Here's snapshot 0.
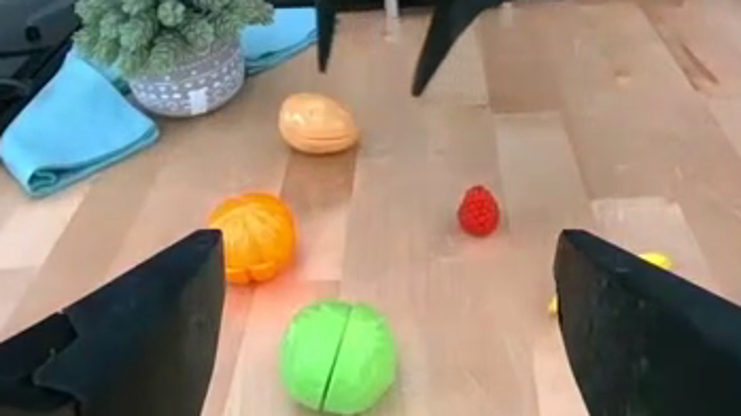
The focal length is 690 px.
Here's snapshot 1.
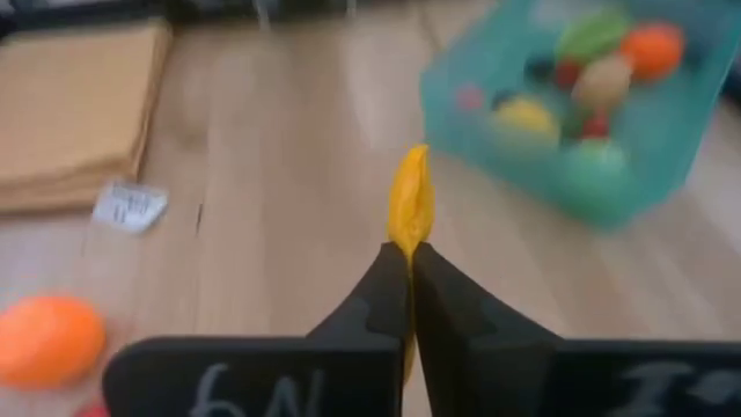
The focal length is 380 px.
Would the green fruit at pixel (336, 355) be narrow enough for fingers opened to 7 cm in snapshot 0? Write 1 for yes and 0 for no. 1
